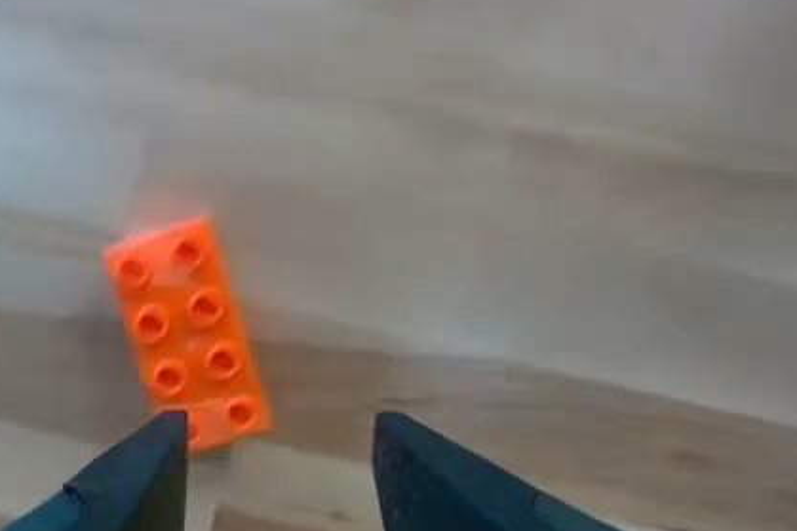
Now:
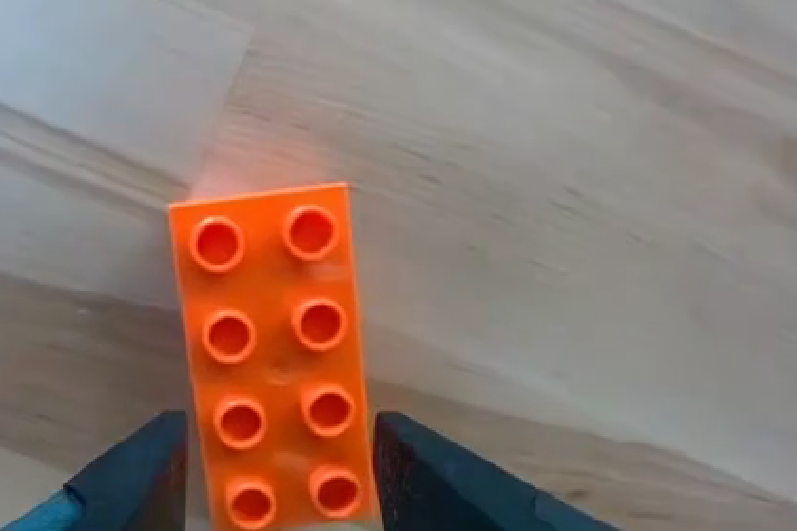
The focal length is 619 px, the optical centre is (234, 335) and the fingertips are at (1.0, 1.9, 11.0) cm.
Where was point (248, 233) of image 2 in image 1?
[150, 259]
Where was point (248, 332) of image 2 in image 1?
[161, 320]
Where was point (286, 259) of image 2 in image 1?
[176, 271]
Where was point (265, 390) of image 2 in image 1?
[180, 355]
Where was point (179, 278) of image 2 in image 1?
[117, 294]
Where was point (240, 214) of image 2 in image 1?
[145, 248]
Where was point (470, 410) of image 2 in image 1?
[352, 353]
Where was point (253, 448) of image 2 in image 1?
[179, 393]
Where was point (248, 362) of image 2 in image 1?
[165, 340]
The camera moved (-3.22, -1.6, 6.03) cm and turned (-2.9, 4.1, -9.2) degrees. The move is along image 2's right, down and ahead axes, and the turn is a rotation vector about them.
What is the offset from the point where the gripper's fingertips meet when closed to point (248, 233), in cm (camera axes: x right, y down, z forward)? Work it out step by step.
Same point in image 1: (150, 259)
Lens distortion: small
With the camera's turn undone = (150, 259) rotated by (2.9, -4.1, 9.2) degrees = (120, 210)
Shift in x = 120 - 248 = -128 px
Pixels from centre = 120 - 234 = -114 px
Depth = (focal length * move right - pixels from centre * move ahead) / shift = (619 * (-3.22) - (-114) * 6.03) / (-128) = (-1993.18 - (-687.42)) / (-128) = -1305.76 / (-128) = 10.2 cm
Right of the camera = (x - centre x) * depth / focal length = (248 - 234) * 10.2 / 619 = 0.2 cm
Down from the camera = (y - centre y) * depth / focal length = (233 - 335) * 10.2 / 619 = -1.7 cm
Offset = (right, down, depth) - fingertips = (0.2, -1.7, 10.2) - (1.0, 1.9, 11.0) = (-0.8, -3.6, -0.8) cm
Is that point where the fingertips would close? no
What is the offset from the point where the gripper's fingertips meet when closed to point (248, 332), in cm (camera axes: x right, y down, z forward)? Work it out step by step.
Same point in image 1: (161, 320)
Lens distortion: small
With the camera's turn undone = (161, 320) rotated by (2.9, -4.1, 9.2) degrees = (121, 273)
Shift in x = 121 - 248 = -127 px
Pixels from centre = 121 - 234 = -113 px
Depth = (focal length * move right - pixels from centre * move ahead) / shift = (619 * (-3.22) - (-113) * 6.03) / (-127) = (-1993.18 - (-681.39)) / (-127) = -1311.79 / (-127) = 10.3 cm
Right of the camera = (x - centre x) * depth / focal length = (248 - 234) * 10.3 / 619 = 0.2 cm
Down from the camera = (y - centre y) * depth / focal length = (332 - 335) * 10.3 / 619 = 0.0 cm
Offset = (right, down, depth) - fingertips = (0.2, 0.0, 10.3) - (1.0, 1.9, 11.0) = (-0.8, -1.9, -0.7) cm
Is that point where the fingertips would close? no
